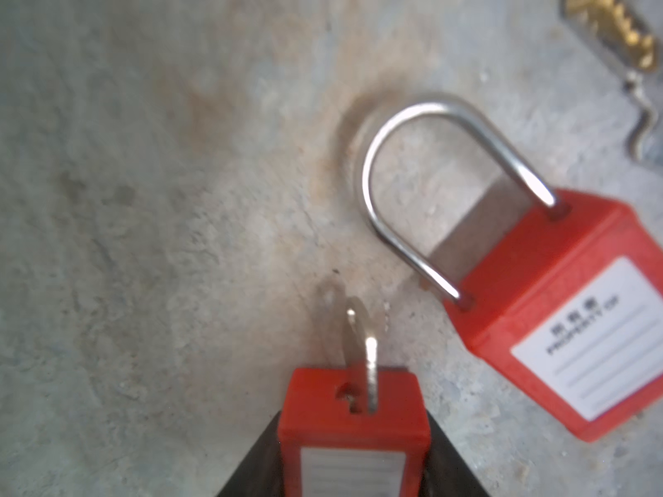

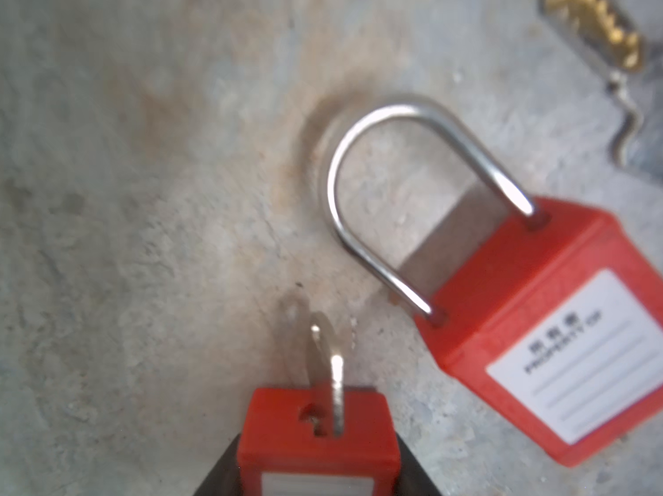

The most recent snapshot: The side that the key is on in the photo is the right.
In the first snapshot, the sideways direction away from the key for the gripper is left.
